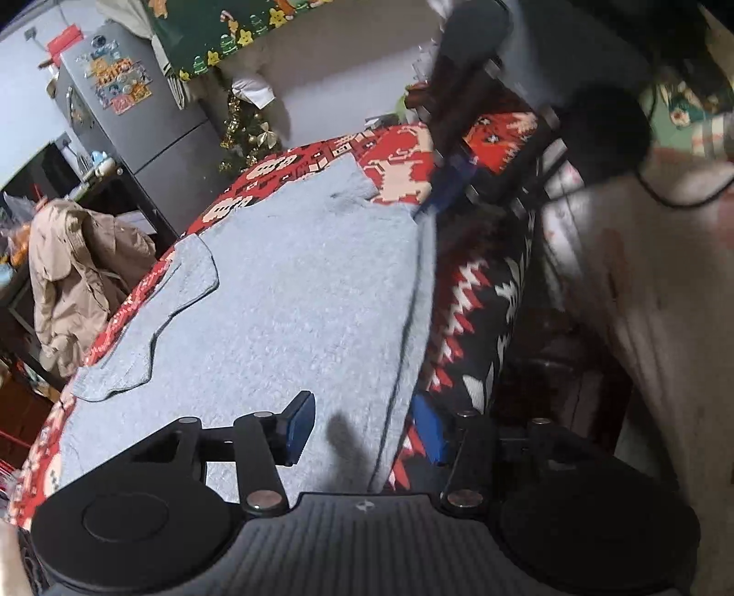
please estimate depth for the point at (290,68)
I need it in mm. 1102 millimeters
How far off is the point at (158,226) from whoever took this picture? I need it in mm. 1432 millimeters
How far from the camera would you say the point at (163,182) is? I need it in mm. 1348 millimeters
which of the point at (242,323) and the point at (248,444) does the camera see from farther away the point at (242,323)
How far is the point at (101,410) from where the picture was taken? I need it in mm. 287 millimeters
